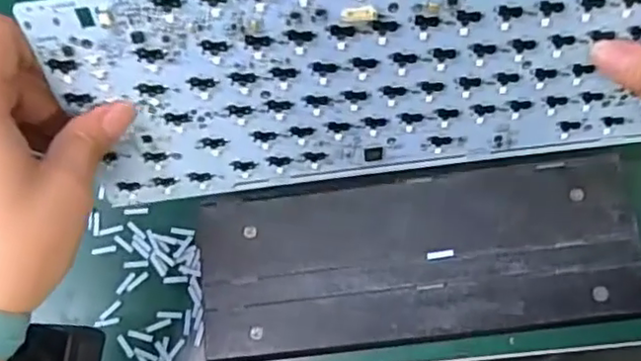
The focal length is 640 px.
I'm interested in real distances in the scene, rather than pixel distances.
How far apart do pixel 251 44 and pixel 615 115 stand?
0.200m

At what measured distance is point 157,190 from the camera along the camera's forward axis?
35.3 cm

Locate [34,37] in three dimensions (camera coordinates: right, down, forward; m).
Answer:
(-0.121, -0.060, 0.278)

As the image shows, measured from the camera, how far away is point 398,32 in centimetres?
29.5

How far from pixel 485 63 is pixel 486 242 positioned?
0.104m

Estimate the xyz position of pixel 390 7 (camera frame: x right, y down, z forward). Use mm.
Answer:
(31, -76, 285)

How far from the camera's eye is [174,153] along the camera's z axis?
33.6cm

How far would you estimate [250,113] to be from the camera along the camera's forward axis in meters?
0.321

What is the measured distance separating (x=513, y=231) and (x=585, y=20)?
122mm

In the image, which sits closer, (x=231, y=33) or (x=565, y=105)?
(x=231, y=33)

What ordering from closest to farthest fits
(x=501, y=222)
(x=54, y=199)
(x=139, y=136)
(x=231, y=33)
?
(x=54, y=199)
(x=231, y=33)
(x=139, y=136)
(x=501, y=222)

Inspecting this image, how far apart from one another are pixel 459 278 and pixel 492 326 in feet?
0.102

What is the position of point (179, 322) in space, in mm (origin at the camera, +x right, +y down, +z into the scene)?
(-81, 82, 368)

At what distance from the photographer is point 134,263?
1.251 ft

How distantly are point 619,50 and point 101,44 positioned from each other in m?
0.238

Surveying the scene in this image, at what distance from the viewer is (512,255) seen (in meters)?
0.356

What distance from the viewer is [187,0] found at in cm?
27.3

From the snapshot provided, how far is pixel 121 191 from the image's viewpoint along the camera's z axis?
350mm

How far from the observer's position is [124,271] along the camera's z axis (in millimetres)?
380

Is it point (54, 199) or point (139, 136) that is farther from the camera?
point (139, 136)

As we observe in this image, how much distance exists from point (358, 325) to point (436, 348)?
0.153 feet

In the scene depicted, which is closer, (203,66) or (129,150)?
(203,66)

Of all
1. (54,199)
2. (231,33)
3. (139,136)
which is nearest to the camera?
(54,199)
